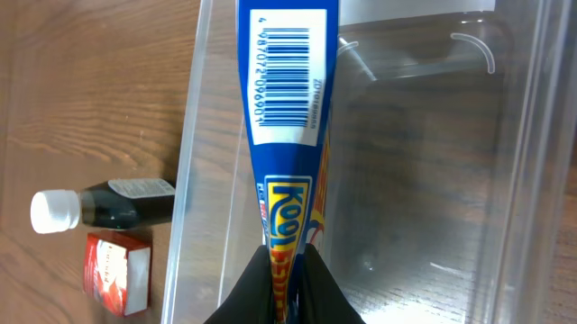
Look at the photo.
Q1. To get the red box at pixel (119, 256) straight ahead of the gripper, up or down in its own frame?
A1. down

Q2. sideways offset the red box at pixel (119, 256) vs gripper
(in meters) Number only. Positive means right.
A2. -0.167

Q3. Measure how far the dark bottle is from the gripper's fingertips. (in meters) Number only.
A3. 0.187

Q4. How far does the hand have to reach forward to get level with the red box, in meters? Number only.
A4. 0.152

